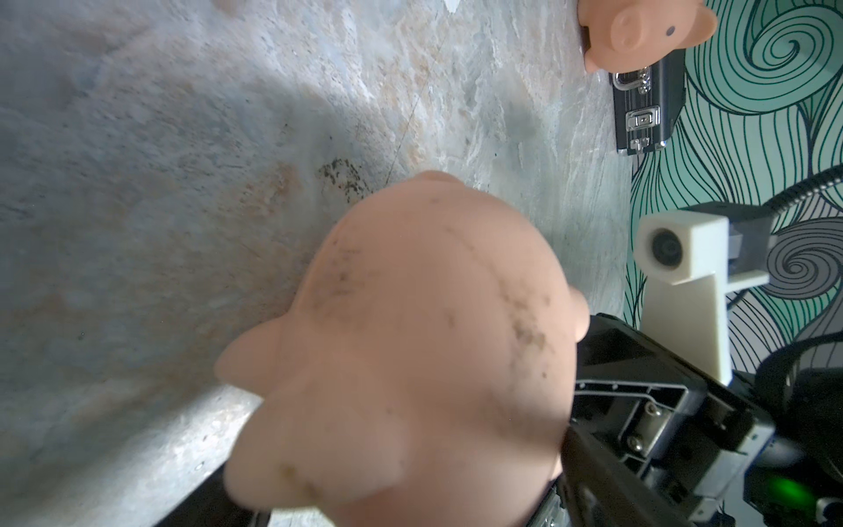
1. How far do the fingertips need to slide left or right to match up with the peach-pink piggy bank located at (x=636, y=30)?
Right by 221 mm.
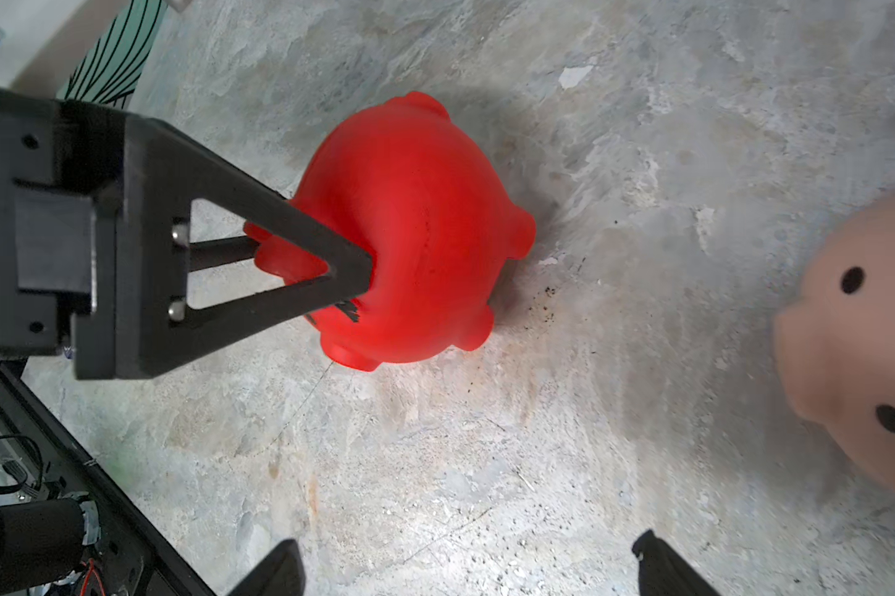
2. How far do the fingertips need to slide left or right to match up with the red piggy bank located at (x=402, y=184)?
Left by 25 mm.
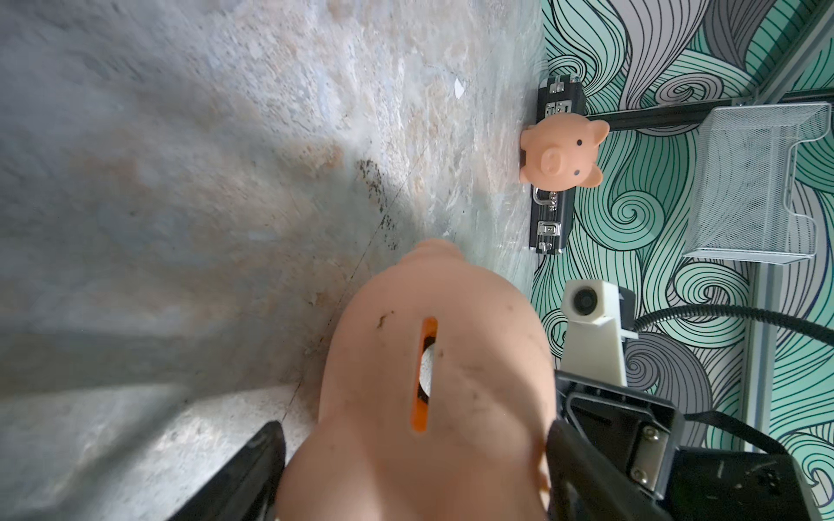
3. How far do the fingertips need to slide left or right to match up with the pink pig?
Right by 208 mm.
